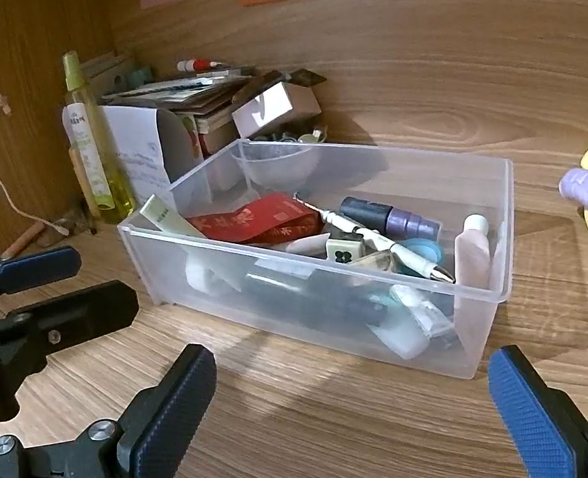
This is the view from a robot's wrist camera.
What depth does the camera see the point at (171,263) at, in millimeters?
263 mm
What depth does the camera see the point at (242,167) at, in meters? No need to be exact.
0.39 m
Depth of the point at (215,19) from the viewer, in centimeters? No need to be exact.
44 cm
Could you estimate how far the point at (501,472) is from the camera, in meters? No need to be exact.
0.15 m
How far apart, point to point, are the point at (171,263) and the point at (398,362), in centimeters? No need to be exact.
17 cm
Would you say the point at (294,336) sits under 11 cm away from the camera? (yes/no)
no
